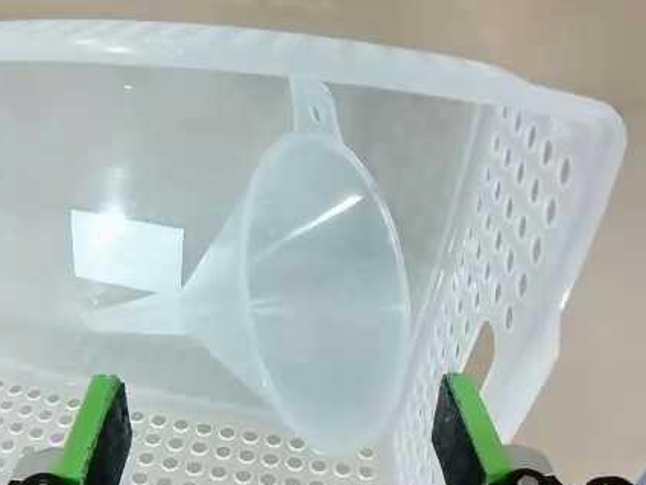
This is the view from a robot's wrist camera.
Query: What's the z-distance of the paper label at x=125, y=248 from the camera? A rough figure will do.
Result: I'd say 0.23 m.
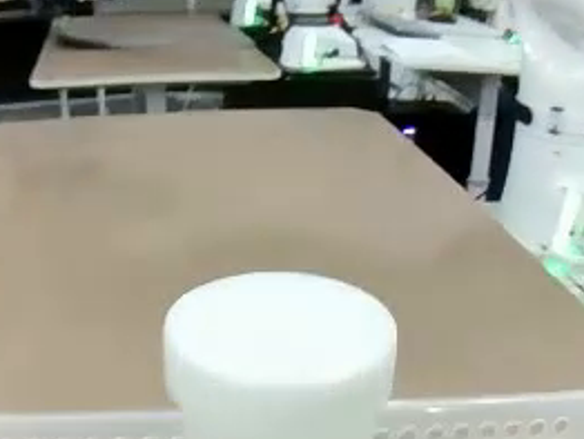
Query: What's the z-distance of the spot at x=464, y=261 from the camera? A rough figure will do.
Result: I'd say 0.65 m.
